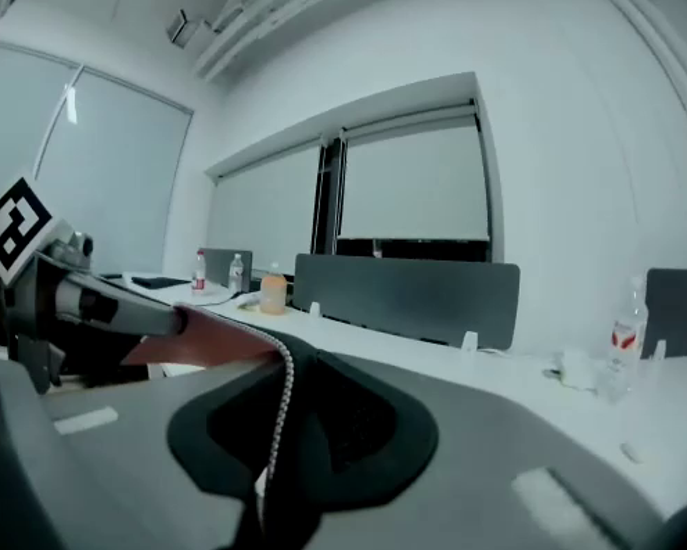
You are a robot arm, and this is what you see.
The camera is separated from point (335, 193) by 109.1 cm.
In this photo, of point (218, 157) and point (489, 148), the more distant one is point (218, 157).
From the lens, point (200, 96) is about 128.5 cm away.
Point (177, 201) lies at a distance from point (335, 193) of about 141.6 cm.
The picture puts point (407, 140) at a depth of 88.3 cm.
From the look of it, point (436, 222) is 84.5 cm from the camera.
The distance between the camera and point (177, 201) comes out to 138.2 cm.
